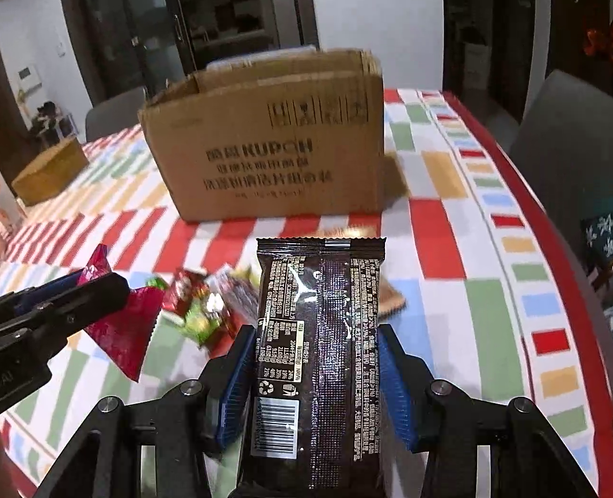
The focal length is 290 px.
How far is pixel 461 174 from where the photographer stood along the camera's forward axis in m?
0.34

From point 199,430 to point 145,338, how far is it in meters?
0.10

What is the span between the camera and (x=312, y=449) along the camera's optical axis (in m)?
0.09

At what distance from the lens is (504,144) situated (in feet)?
5.82

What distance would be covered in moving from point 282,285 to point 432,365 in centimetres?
13.8

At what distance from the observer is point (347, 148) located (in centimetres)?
24.6

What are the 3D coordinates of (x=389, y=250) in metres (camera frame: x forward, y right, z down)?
(0.270, 0.078, 0.001)

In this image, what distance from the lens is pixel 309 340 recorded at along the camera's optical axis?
0.368ft

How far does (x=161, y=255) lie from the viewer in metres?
0.31

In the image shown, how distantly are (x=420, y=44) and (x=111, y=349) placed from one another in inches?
59.35

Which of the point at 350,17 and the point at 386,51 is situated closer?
the point at 350,17

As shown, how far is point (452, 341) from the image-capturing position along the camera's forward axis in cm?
19.8

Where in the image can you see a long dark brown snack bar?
(318, 377)

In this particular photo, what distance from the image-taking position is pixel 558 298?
0.20m

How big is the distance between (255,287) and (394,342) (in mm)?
156

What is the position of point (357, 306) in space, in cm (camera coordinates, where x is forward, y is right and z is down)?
(11.9, 2.1, 2.4)

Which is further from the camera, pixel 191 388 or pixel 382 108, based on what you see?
pixel 382 108

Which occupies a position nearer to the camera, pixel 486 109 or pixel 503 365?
pixel 503 365
